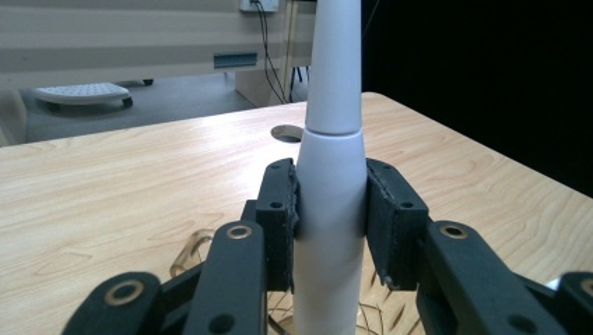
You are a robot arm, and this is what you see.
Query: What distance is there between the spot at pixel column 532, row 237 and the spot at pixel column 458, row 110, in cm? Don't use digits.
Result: Ninety-five centimetres.
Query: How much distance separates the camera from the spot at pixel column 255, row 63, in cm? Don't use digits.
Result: One hundred forty-two centimetres.
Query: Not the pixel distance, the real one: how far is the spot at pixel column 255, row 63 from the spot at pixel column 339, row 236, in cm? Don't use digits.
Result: One hundred forty-three centimetres.
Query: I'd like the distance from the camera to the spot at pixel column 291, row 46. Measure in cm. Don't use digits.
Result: One hundred forty-seven centimetres.
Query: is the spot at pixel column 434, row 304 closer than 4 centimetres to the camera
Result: No.
